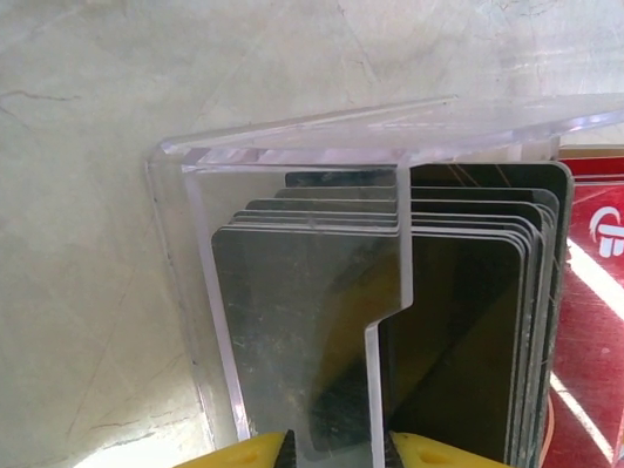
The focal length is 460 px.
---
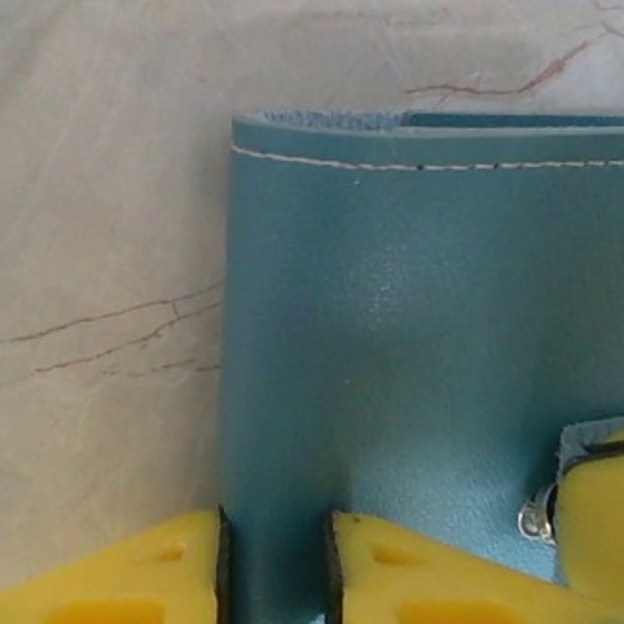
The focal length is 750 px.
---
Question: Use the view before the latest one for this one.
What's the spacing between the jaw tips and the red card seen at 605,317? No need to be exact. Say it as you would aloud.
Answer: Sixty-four millimetres

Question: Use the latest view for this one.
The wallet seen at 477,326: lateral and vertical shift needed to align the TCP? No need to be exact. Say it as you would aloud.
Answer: Twenty-two millimetres right / thirty millimetres up

